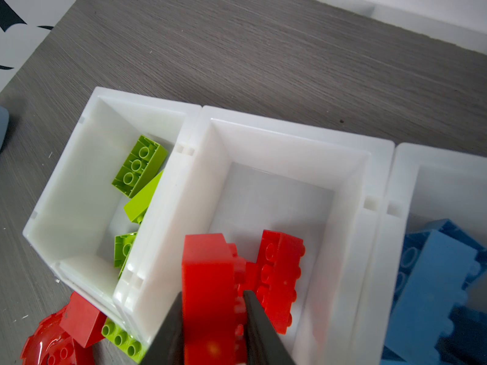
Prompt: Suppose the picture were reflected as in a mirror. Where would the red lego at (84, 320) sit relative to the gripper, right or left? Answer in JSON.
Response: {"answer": "right"}

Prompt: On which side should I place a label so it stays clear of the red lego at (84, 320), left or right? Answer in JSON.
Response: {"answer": "right"}

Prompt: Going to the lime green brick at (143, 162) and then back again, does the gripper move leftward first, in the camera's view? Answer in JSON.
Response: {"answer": "yes"}

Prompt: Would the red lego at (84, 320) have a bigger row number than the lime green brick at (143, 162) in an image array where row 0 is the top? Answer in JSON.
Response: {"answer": "yes"}

